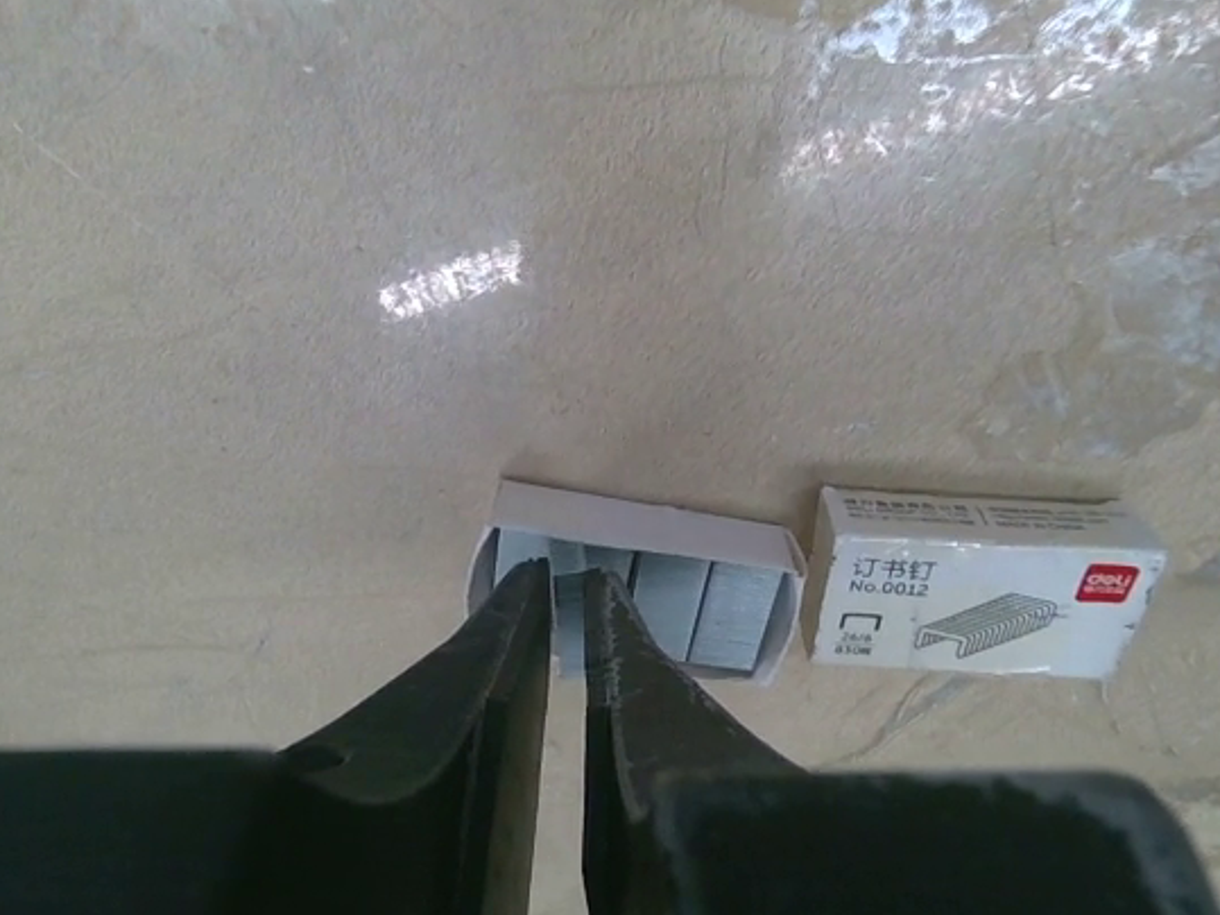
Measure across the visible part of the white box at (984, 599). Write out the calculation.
Physical size: about 3.1 cm
Opposite edges: (980, 670), (990, 498)
Size in the image = sqrt((990 - 980)^2 + (670 - 498)^2) = 172 px
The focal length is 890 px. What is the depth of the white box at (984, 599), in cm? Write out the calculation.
Distance from the camera = focal length * physical size / size in the image = 890 * 3.1 / 172 = 16.0 cm
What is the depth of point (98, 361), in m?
0.155
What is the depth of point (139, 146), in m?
0.133
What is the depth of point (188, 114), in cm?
13.0
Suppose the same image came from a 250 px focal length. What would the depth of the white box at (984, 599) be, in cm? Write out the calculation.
Distance from the camera = focal length * physical size / size in the image = 250 * 3.1 / 172 = 4.5 cm
